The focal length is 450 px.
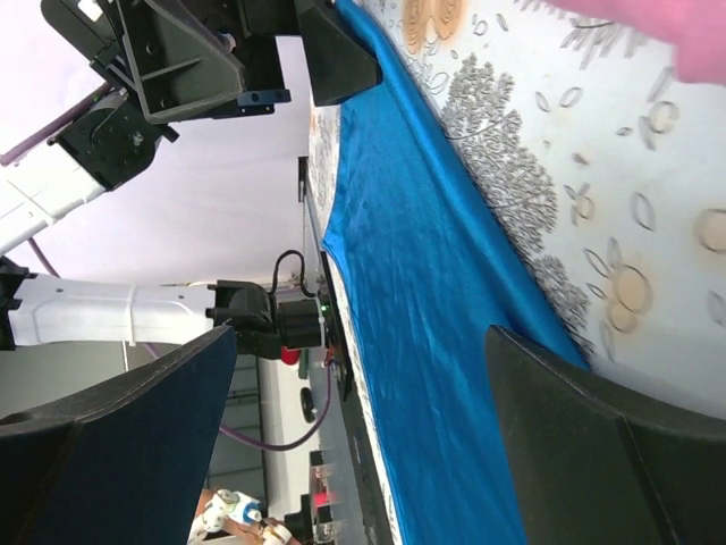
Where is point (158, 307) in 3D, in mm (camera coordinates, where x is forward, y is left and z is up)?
(486, 225, -32)

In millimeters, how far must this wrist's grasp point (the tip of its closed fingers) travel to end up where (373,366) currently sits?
216

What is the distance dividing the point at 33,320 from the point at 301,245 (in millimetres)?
504

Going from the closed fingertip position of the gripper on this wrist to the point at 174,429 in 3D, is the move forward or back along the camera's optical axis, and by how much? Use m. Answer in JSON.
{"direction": "back", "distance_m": 0.049}

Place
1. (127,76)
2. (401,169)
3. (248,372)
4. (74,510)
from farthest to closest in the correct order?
(248,372), (127,76), (401,169), (74,510)

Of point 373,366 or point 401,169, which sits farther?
point 373,366

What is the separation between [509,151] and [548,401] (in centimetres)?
8.4

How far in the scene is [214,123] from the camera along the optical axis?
2.166 ft

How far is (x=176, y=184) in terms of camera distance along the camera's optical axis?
2.377 ft

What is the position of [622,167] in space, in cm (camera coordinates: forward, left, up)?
(10.2, -6.0, 2.5)

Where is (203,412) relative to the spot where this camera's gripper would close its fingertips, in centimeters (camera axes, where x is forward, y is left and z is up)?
(-3.2, 4.1, -1.7)

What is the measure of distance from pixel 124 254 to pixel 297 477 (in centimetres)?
181.8

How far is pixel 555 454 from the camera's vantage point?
9.4cm

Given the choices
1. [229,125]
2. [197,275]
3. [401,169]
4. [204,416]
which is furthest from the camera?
[197,275]

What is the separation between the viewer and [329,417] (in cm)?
71.0

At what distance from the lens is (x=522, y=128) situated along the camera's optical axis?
0.139 m

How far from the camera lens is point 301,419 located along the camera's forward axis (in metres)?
2.492

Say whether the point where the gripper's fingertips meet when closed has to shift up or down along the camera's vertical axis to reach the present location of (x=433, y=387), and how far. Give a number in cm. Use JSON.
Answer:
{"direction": "down", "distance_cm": 3.8}

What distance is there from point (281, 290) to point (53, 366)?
2637 millimetres

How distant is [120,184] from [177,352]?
12.62 inches

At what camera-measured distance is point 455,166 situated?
177mm

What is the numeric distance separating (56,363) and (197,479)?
3304 mm

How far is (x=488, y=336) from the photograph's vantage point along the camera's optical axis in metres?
0.146

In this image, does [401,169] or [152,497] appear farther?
[401,169]

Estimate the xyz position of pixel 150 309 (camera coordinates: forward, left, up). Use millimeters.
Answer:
(483, 232, -35)

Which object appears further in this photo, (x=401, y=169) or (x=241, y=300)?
(x=241, y=300)

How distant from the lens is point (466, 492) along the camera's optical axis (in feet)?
0.656
